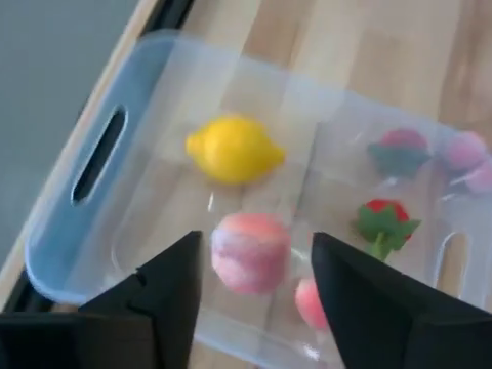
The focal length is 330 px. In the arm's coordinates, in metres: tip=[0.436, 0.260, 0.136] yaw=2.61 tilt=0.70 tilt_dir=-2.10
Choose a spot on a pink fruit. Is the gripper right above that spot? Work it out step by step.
Pink fruit: pixel (248, 252)
Spot straight below the gripper: (259, 246)
Error right in the image: about -0.003 m
Error up in the image: about -0.002 m
Image right, in the arm's axes = (cos(yaw), sin(yaw)) = (cos(2.61), sin(2.61)) = (-0.862, 0.507)
Image up, in the arm's axes = (-sin(yaw), cos(yaw)) = (-0.507, -0.862)
Move = error right * image right + error up * image up = -0.003 * (-0.862, 0.507) + (-0.002) * (-0.507, -0.862) = (0.004, 0.000) m
Target = tip + move = (0.436, 0.260) + (0.004, 0.000) = (0.440, 0.260) m
Length of the move = sqrt(0.004^2 + 0.000^2) = 0.004 m
Lined up (within 0.02 m)? 0.004 < 0.02, so yes
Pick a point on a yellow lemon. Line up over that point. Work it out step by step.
Yellow lemon: pixel (234, 150)
Spot straight below the gripper: (259, 246)
Error right in the image: about -0.007 m
Error up in the image: about 0.070 m
Image right, in the arm's axes = (cos(yaw), sin(yaw)) = (cos(2.61), sin(2.61)) = (-0.862, 0.507)
Image up, in the arm's axes = (-sin(yaw), cos(yaw)) = (-0.507, -0.862)
Move = error right * image right + error up * image up = -0.007 * (-0.862, 0.507) + 0.070 * (-0.507, -0.862) = (-0.029, -0.064) m
Target = tip + move = (0.436, 0.260) + (-0.029, -0.064) = (0.407, 0.196) m
Length of the move = sqrt((-0.029)^2 + (-0.064)^2) = 0.070 m
Lined up before the move (within 0.02 m)? 0.070 >= 0.02, so no
